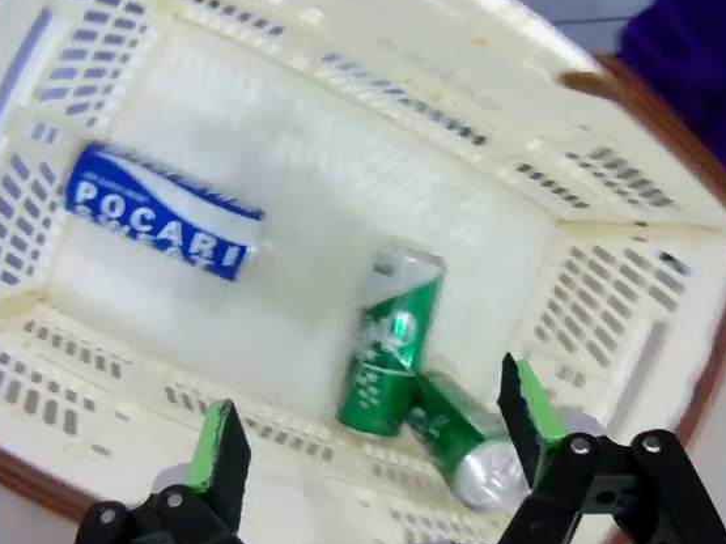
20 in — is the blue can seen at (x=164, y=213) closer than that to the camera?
Yes.
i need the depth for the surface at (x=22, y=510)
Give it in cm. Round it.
Its depth is about 31 cm.
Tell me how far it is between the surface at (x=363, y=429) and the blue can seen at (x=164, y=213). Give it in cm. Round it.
That's roughly 20 cm.
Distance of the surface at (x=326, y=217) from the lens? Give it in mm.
I'd estimate 344 mm.
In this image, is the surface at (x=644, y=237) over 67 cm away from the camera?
No.
